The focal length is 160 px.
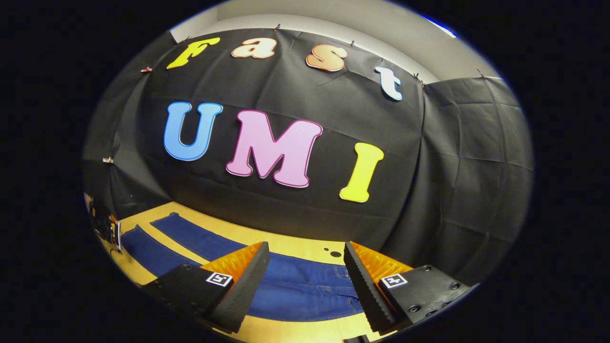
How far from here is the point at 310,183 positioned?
2.116 ft

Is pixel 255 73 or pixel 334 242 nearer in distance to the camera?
pixel 255 73

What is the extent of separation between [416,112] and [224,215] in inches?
48.49

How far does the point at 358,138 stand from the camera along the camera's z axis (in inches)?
25.19

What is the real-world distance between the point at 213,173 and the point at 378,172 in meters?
0.77

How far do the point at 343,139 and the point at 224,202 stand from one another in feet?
2.04

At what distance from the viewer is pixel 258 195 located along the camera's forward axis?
626 mm

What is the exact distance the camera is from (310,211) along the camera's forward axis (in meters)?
0.68

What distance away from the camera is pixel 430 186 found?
64.9 centimetres

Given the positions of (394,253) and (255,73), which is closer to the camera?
(255,73)

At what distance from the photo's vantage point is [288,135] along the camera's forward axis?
58.4 cm

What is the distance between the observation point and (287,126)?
1.913 feet

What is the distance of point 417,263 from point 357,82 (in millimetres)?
1153

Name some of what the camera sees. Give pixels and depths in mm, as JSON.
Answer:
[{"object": "wooden counter", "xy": [295, 245], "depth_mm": 642}, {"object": "blue jeans", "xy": [305, 291], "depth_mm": 344}]

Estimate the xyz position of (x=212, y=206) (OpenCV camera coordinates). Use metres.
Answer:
(-0.445, 0.171, 0.615)

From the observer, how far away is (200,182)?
0.58 meters

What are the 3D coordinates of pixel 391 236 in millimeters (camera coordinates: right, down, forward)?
(541, 434, 781)
